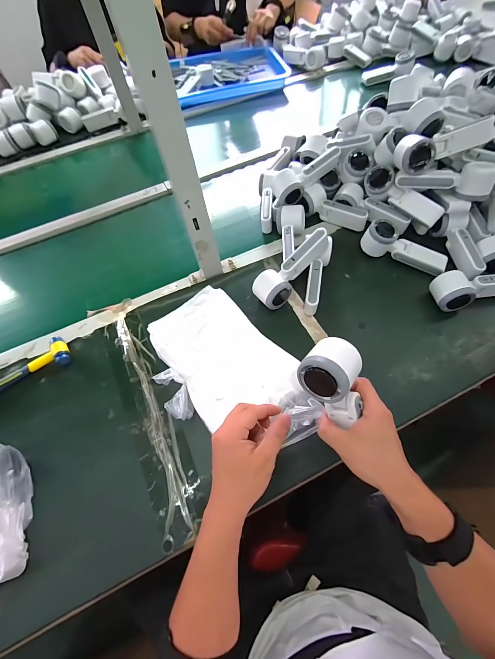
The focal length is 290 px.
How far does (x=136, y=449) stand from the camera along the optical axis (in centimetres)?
46.1

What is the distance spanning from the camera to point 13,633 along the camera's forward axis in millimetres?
366

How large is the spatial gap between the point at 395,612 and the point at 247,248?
744 millimetres

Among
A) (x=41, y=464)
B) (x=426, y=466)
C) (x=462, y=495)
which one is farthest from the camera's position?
(x=426, y=466)

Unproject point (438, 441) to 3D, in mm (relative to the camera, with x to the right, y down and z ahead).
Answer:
(772, 455, 1134)

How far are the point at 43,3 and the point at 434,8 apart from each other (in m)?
1.387

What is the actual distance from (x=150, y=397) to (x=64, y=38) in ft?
4.786

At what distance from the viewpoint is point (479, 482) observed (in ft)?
3.393

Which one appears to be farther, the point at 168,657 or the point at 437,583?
the point at 437,583

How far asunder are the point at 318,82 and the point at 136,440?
130.2 centimetres

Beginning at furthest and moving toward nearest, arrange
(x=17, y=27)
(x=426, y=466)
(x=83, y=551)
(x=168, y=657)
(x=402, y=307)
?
1. (x=17, y=27)
2. (x=426, y=466)
3. (x=402, y=307)
4. (x=83, y=551)
5. (x=168, y=657)

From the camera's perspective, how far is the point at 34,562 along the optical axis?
1.297ft

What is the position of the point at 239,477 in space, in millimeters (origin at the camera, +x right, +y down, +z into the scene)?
(-8, 155, 297)

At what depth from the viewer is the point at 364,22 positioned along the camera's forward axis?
1073mm

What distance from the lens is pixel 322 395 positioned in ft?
1.038

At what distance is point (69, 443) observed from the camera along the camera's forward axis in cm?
47.3

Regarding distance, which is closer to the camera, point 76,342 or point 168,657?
point 168,657

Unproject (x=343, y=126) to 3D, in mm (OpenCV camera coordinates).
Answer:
(216, -453, 659)

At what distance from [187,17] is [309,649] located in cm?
187.7

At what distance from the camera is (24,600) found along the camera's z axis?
1.249 feet

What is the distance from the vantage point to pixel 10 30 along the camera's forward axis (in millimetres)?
1655

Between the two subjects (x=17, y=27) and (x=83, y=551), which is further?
(x=17, y=27)

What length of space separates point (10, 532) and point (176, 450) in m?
0.222
